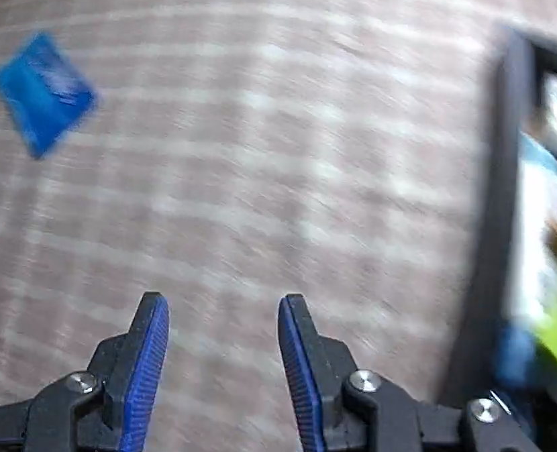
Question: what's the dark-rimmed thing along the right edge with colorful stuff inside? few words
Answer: a bin or tray of items

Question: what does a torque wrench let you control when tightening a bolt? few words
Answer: how much torque is applied

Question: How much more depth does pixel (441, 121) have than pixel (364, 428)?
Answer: about 18cm

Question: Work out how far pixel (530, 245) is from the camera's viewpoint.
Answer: about 19cm

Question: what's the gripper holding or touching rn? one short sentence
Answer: The gripper isn't holding or touching anything.

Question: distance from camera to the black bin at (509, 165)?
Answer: about 22cm

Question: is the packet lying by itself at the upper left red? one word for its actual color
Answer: Blue

